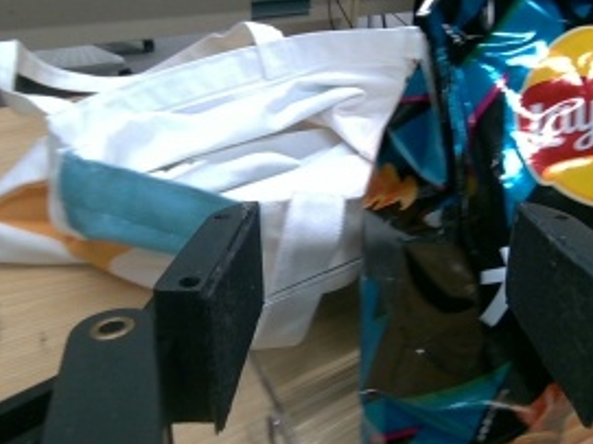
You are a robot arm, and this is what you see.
Would you say point (478, 117) is behind point (29, 346), depth-wise, from the camera's view?
a. No
b. Yes
=> a
Would you say point (394, 357) sits under 3.6 inches away from the camera?
a. No
b. Yes
=> a
What's the distance from my viewpoint to point (456, 132)?
a. 5 inches
b. 10 inches
=> a
